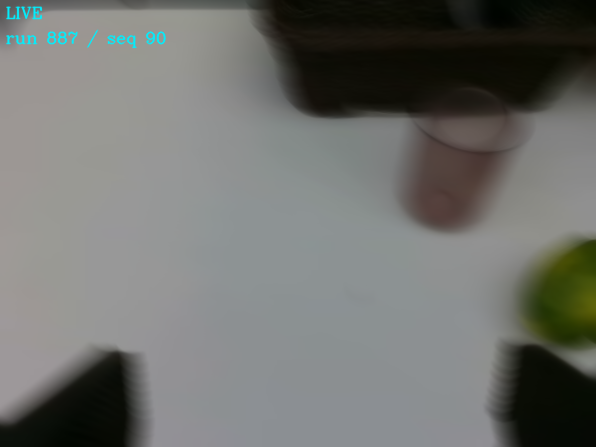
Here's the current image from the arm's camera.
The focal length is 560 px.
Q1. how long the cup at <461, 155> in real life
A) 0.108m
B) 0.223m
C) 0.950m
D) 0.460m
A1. A)

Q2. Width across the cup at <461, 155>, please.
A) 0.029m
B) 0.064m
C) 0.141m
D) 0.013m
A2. B)

